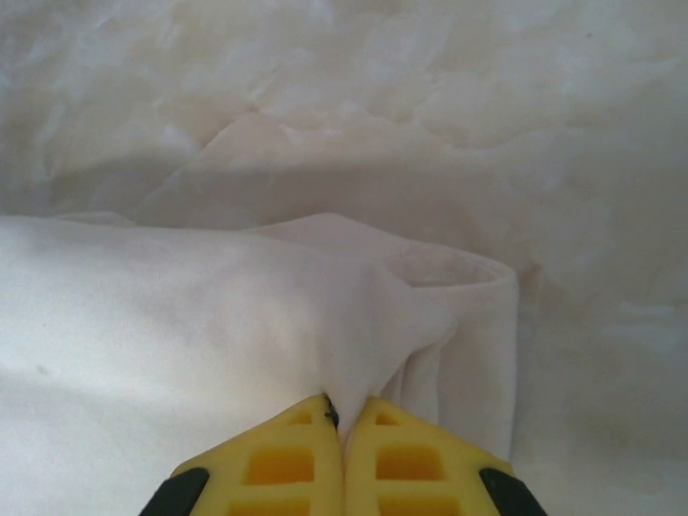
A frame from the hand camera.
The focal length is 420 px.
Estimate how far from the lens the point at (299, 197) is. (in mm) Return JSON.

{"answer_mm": 164}

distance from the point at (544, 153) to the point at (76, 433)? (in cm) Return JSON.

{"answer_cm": 17.3}

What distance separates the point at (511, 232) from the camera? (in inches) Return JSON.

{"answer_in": 5.3}

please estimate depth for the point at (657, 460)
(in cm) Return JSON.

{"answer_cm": 11.0}

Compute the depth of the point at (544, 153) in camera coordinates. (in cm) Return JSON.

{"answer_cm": 13.7}

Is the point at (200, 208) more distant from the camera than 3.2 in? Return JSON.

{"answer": true}

